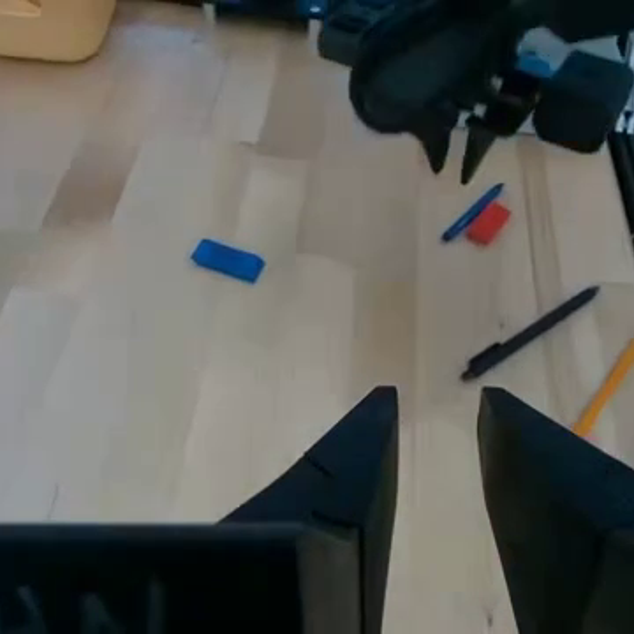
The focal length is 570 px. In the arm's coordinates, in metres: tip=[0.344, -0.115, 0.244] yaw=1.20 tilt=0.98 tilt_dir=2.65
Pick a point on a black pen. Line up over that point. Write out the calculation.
Black pen: pixel (504, 349)
Spot straight below the gripper: (330, 618)
Gap right in the picture ≈ 0.114 m
Gap up in the picture ≈ 0.173 m
Picture right, in the arm's axes = (cos(yaw), sin(yaw)) = (cos(1.20), sin(1.20)) = (0.362, 0.932)
Picture up, in the arm's axes = (-sin(yaw), cos(yaw)) = (-0.932, 0.362)
Move = gap right * picture right + gap up * picture up = 0.114 * (0.362, 0.932) + 0.173 * (-0.932, 0.362) = (-0.120, 0.169) m
Goal = tip + move = (0.344, -0.115) + (-0.120, 0.169) = (0.224, 0.054) m
Distance to move = sqrt((-0.120)^2 + 0.169^2) = 0.207 m
Lined up to begin with (within 0.02 m)? 0.207 >= 0.02, so no
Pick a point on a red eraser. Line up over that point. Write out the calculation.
Red eraser: pixel (492, 219)
Spot straight below the gripper: (330, 618)
Gap right in the picture ≈ 0.117 m
Gap up in the picture ≈ 0.300 m
Picture right, in the arm's axes = (cos(yaw), sin(yaw)) = (cos(1.20), sin(1.20)) = (0.362, 0.932)
Picture up, in the arm's axes = (-sin(yaw), cos(yaw)) = (-0.932, 0.362)
Move = gap right * picture right + gap up * picture up = 0.117 * (0.362, 0.932) + 0.300 * (-0.932, 0.362) = (-0.237, 0.218) m
Goal = tip + move = (0.344, -0.115) + (-0.237, 0.218) = (0.107, 0.103) m
Distance to move = sqrt((-0.237)^2 + 0.218^2) = 0.322 m
Lined up to begin with (within 0.02 m)? 0.322 >= 0.02, so no
